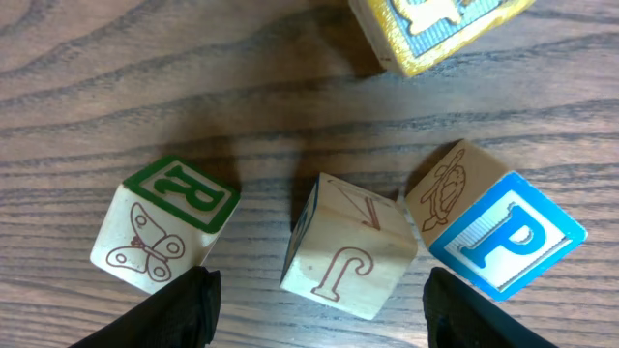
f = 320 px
Q1. If the arm swaps the places of the butterfly cube @ (x=172, y=206) and the tan block @ (x=353, y=245), which way does the tan block @ (x=353, y=245) travel in the image, right or left?
a) right b) left
A1. b

Q2. For an observer opposite the camera and looking at it, does the butterfly cube @ (x=172, y=206) appear to the left of the tan block @ (x=353, y=245)?
a) no b) yes
A2. a

